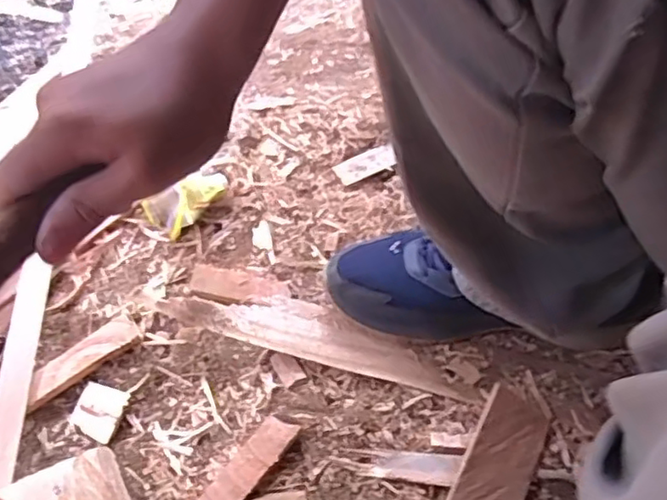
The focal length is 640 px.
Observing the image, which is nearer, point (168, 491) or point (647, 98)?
point (647, 98)

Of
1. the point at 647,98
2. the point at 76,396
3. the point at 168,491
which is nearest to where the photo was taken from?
the point at 647,98

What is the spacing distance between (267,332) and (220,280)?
0.081 metres

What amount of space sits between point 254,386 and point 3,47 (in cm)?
63.6

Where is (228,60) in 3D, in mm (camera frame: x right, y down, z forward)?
(-50, -87, 297)

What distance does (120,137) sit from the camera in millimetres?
271

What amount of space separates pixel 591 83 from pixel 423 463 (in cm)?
37.5

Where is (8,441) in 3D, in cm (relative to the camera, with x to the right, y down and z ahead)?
(-29.0, 17.2, 52.4)

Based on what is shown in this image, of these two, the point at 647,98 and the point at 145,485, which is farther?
the point at 145,485

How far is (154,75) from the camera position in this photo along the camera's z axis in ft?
0.922

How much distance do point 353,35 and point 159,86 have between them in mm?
626

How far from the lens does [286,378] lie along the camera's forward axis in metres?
0.583

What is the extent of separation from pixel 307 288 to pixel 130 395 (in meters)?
0.201

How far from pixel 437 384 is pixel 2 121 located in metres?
0.548

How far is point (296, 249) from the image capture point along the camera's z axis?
66.6 cm

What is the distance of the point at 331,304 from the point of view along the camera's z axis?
0.629 m

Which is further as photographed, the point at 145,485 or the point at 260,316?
the point at 260,316

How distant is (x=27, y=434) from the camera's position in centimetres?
54.1

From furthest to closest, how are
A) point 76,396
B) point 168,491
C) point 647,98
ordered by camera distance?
point 76,396 → point 168,491 → point 647,98

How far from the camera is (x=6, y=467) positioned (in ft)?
1.679

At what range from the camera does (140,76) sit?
28.0 cm

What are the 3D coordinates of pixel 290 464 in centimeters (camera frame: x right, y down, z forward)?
(-4.0, 18.5, 53.7)

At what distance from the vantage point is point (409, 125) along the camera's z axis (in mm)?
383
